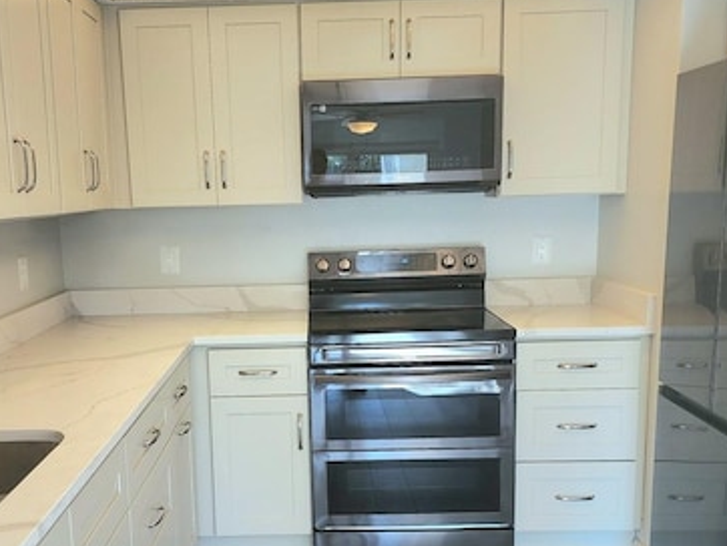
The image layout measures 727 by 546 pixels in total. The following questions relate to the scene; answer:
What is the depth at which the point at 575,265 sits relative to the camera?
350 centimetres

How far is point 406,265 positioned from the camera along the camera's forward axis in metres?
3.39

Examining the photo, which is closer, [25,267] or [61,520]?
[61,520]

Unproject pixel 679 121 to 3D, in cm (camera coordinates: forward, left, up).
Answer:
(253, -96, 46)

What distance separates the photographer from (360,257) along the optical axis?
3.39 metres

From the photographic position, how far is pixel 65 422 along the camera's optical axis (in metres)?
1.72

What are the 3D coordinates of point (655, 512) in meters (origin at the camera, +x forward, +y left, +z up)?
(2.71, -1.00, -0.82)

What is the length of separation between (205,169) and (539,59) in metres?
1.35

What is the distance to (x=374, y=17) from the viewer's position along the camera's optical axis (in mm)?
3082

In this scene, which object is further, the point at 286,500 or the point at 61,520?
the point at 286,500

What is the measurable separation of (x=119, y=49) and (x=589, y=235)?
6.85ft

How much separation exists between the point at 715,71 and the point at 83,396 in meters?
1.93

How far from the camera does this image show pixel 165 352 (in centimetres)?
254

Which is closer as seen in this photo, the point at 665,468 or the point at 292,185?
the point at 665,468

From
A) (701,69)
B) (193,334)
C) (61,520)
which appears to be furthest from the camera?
(193,334)

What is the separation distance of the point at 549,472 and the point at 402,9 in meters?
1.83

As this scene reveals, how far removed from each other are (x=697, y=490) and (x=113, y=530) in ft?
5.65

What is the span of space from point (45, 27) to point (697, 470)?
7.82 ft

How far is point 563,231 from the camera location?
3.49 meters

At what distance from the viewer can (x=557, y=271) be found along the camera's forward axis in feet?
11.5

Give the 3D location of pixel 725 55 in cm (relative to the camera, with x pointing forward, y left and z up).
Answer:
(279, -120, 72)

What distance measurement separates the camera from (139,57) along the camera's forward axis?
3.05m

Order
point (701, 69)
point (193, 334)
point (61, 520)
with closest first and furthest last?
point (61, 520) < point (701, 69) < point (193, 334)
